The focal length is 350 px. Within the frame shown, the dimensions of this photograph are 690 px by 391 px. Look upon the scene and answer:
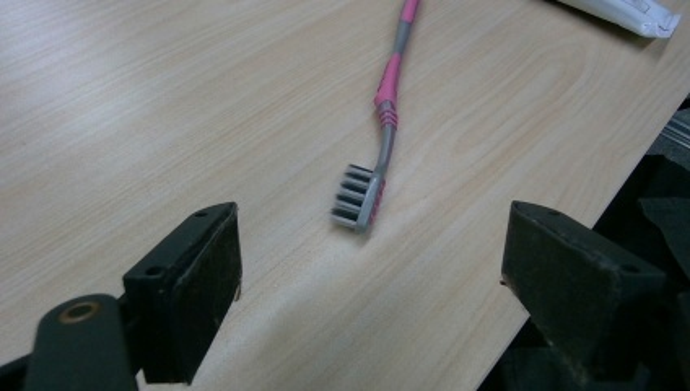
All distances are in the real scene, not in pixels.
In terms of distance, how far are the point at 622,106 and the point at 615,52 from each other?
0.041m

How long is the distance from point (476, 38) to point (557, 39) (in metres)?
0.046

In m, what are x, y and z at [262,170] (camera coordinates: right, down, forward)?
(-0.037, -0.011, 0.159)

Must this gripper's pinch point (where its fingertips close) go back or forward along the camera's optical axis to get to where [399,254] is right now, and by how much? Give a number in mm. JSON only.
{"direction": "forward", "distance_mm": 26}

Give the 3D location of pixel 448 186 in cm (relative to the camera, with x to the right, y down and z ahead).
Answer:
(4.5, -0.4, 15.4)

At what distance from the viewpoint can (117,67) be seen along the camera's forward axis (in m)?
0.193

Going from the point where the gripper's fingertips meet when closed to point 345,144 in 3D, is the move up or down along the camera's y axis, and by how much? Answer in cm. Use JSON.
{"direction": "up", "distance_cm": 3.2}

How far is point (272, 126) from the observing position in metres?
0.171

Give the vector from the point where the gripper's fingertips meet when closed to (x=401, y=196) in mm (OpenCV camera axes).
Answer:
(14, -7, 39)

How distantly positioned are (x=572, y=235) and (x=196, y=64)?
194 mm

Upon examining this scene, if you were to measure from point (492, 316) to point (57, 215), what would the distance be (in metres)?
0.180

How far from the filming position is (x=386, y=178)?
0.514 feet

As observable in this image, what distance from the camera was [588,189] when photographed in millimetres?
153

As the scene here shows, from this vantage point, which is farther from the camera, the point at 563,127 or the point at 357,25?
the point at 357,25

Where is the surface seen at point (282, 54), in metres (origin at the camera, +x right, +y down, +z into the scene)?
(-0.035, -0.079, 0.196)

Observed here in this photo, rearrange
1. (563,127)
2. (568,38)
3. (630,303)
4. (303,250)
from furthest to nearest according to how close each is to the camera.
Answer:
(568,38), (563,127), (303,250), (630,303)

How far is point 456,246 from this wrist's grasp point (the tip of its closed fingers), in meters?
0.046

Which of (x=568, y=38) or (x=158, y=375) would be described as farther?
(x=568, y=38)

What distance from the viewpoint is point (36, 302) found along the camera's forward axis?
0.131 metres

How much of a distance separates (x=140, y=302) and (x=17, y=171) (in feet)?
0.499

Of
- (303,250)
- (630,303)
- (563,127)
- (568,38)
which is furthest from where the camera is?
(568,38)

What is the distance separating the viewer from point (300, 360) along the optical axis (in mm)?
121

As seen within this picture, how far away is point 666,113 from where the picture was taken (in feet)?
0.569

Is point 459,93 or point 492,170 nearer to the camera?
point 492,170

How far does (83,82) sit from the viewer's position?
7.38 inches

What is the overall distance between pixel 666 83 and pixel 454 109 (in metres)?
0.114

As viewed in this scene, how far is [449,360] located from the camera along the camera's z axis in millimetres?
121
